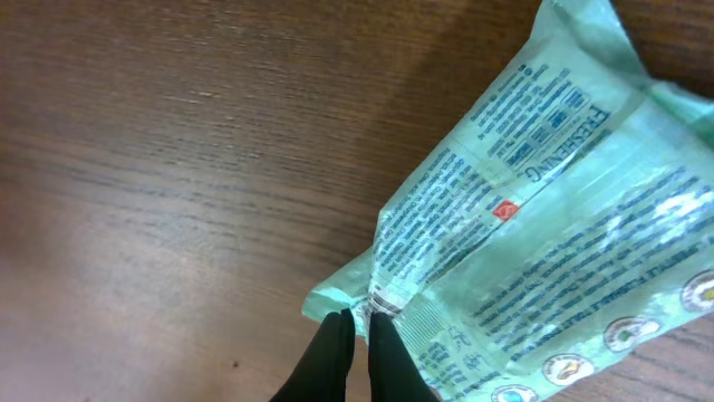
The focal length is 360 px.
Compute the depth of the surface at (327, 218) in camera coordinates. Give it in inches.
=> 5.4 in
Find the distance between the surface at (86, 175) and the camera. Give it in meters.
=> 0.166 m
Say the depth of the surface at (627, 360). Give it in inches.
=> 4.9 in
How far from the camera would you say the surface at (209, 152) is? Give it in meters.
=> 0.142 m
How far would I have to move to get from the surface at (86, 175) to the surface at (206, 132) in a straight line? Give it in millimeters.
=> 74 mm
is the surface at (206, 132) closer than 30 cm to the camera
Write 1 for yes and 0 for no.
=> 1
